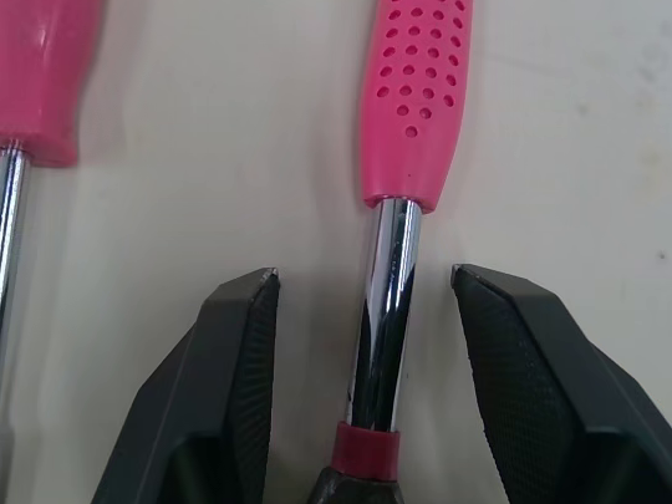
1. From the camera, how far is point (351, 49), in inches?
4.5 inches.
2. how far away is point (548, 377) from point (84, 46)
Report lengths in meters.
0.106 meters.
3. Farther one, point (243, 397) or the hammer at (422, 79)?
The hammer at (422, 79).
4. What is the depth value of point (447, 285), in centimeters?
10.4 centimeters.
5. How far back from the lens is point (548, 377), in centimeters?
6.3 centimeters.
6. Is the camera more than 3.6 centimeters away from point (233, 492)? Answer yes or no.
Yes.
